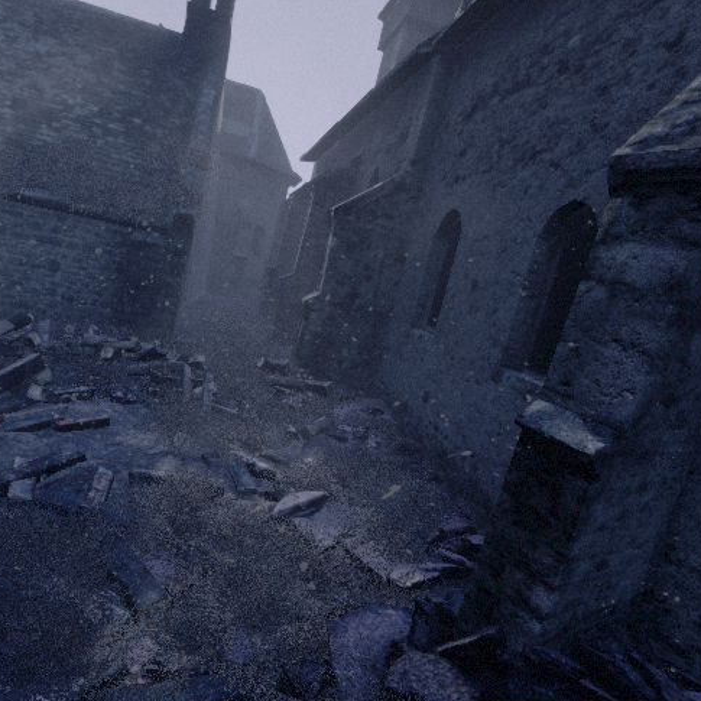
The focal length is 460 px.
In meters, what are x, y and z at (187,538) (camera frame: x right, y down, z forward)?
(-1.49, 1.70, 4.15)

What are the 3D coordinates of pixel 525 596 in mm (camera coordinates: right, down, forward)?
(1169, 1656, 3229)

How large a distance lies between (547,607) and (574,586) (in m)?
0.27

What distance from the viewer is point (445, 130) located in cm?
857

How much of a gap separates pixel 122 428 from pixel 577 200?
20.8 feet

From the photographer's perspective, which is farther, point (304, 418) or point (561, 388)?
point (304, 418)

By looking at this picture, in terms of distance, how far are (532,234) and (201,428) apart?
5.20m

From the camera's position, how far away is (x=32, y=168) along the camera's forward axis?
922cm

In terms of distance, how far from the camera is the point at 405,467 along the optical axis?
6.82 meters

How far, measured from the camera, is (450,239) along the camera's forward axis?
810 centimetres

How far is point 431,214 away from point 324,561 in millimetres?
6378

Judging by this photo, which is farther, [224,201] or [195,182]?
[224,201]

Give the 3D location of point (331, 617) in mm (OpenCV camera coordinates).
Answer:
(-162, 2131, 3730)

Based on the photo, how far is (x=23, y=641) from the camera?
109 inches

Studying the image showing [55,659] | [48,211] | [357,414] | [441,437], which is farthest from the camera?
[48,211]

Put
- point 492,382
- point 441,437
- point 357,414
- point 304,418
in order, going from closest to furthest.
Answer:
point 492,382 → point 441,437 → point 304,418 → point 357,414

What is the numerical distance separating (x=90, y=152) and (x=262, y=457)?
28.4 ft

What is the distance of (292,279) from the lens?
13.2 m

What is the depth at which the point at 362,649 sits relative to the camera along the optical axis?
10.7 ft

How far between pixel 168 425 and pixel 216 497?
2216mm

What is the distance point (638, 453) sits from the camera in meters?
3.20

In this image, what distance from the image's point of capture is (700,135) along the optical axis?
290 centimetres
